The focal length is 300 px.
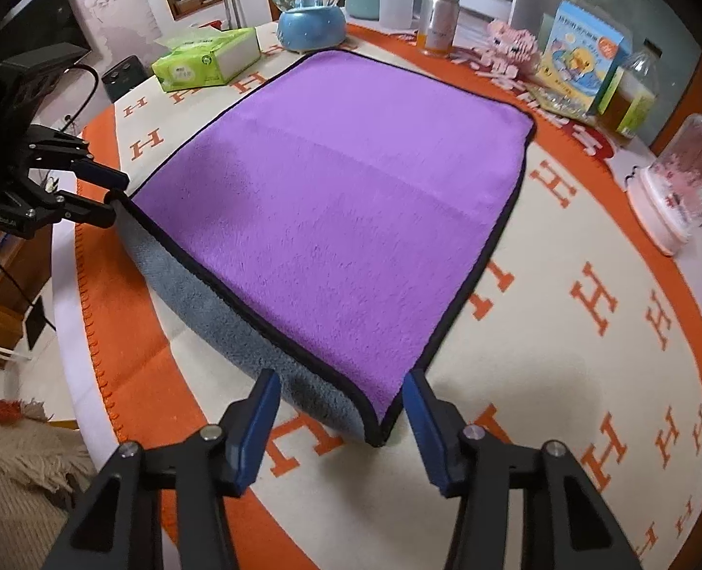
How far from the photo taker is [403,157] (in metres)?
0.214

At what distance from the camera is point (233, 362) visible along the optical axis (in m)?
0.146

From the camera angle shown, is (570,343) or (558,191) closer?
(570,343)

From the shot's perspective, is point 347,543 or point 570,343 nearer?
point 347,543

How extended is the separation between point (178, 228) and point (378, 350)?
172 mm

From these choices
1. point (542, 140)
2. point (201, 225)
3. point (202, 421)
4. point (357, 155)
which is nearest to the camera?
point (202, 421)

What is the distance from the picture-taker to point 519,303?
0.169m

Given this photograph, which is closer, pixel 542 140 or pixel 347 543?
pixel 347 543

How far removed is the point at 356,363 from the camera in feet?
0.510

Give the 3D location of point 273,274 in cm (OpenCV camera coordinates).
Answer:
(-4.8, -0.7, 17.7)

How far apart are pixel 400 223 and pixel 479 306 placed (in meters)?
0.074

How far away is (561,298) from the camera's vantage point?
0.170 metres

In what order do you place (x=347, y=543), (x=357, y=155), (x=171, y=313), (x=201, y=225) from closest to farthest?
(x=347, y=543), (x=171, y=313), (x=201, y=225), (x=357, y=155)

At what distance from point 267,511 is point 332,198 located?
8.09 inches

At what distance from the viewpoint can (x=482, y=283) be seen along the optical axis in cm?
17.5

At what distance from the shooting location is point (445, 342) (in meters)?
0.161

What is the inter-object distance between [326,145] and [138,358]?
0.217 m

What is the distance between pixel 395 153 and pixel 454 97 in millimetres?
127

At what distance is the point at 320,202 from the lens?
198mm

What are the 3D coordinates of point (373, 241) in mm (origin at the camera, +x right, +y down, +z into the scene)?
(14, -28, 185)

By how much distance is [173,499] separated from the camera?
122 millimetres

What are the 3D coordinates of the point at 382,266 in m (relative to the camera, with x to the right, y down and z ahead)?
(0.019, -0.012, 0.178)

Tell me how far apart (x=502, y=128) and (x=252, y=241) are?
25.5 centimetres
